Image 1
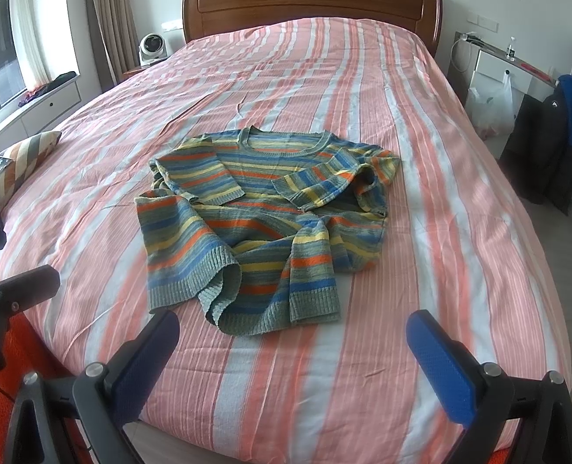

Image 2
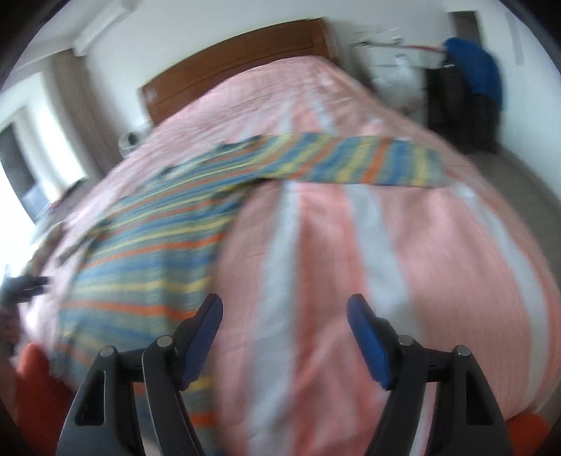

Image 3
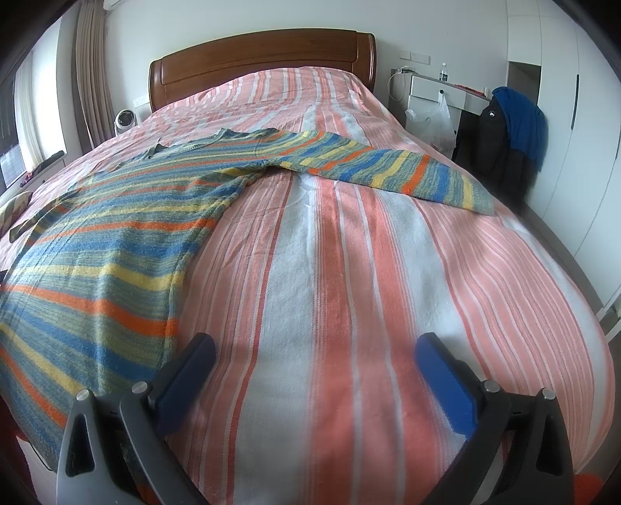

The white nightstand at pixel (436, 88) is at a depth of 1205 mm.
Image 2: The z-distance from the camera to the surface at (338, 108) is 458 mm.
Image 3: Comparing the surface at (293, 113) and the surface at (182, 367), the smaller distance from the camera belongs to the surface at (182, 367).
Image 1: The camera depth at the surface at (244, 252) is 294 mm.
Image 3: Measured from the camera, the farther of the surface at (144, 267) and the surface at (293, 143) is the surface at (293, 143).
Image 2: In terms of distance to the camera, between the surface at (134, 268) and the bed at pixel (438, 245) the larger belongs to the surface at (134, 268).
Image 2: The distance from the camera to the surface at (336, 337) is 132 mm.
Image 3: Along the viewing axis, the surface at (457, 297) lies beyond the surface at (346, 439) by 51 mm.
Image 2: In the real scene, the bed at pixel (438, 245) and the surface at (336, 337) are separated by 115 mm, point to point.
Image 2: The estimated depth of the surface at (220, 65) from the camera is 1432 mm.
